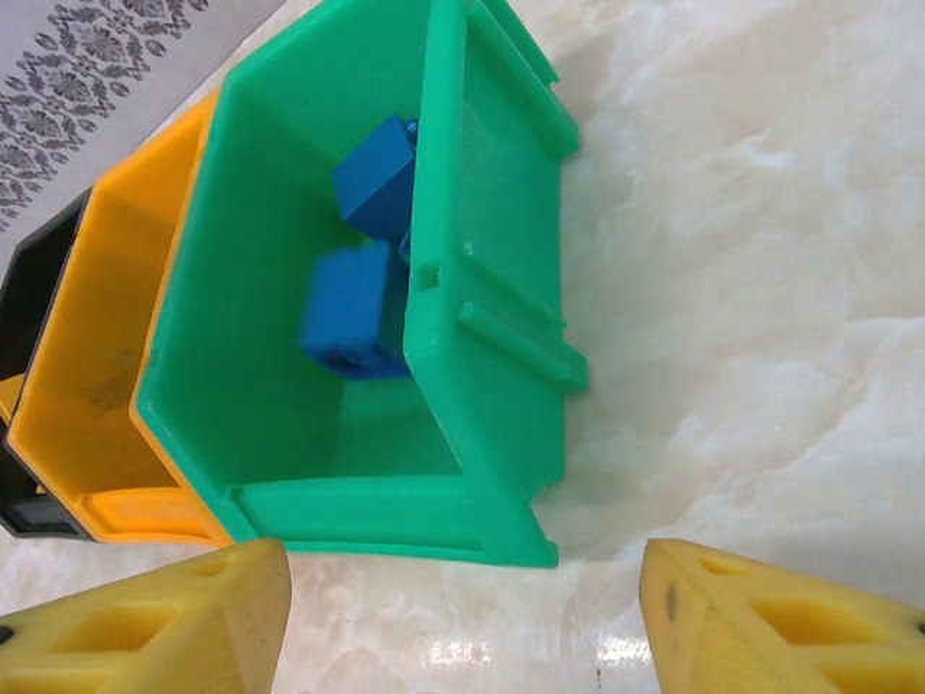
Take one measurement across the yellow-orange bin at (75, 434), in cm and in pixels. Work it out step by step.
Actual size: about 18.1 cm
Edges: (108, 171), (120, 541)
Apparent size = sqrt((120 - 108)^2 + (541 - 171)^2) = 370 px
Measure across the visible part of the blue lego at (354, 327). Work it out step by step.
Actual size: about 5.1 cm
Edges: (353, 248), (355, 379)
Apparent size = sqrt((355 - 353)^2 + (379 - 248)^2) = 131 px
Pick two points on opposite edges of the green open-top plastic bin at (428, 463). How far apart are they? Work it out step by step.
Actual size: about 12.9 cm
Edges: (176, 260), (558, 286)
Apparent size = sqrt((558 - 176)^2 + (286 - 260)^2) = 383 px
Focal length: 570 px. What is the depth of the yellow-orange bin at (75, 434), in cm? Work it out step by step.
Depth = focal length * actual size / apparent size = 570 * 18.1 / 370 = 27.9 cm
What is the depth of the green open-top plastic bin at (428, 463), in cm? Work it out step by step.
Depth = focal length * actual size / apparent size = 570 * 12.9 / 383 = 19.2 cm
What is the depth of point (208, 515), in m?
0.198
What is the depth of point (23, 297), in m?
0.358
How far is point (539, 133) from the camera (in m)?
0.192
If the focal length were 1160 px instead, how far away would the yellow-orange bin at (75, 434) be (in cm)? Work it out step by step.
Depth = focal length * actual size / apparent size = 1160 * 18.1 / 370 = 56.7 cm
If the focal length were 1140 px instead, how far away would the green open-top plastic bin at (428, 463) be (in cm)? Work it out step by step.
Depth = focal length * actual size / apparent size = 1140 * 12.9 / 383 = 38.4 cm
